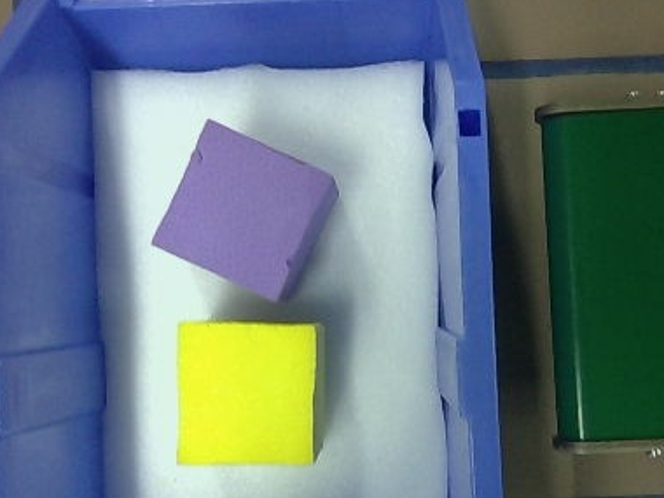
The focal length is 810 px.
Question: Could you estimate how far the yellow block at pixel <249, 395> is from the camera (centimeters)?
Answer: Approx. 34.8 centimeters

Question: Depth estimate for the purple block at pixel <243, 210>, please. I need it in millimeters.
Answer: Approx. 358 millimeters

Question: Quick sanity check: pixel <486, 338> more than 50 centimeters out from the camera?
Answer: No

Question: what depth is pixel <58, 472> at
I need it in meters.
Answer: Approx. 0.359 meters

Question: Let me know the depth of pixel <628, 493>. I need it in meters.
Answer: Approx. 0.415 meters

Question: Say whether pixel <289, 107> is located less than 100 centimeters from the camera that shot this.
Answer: Yes

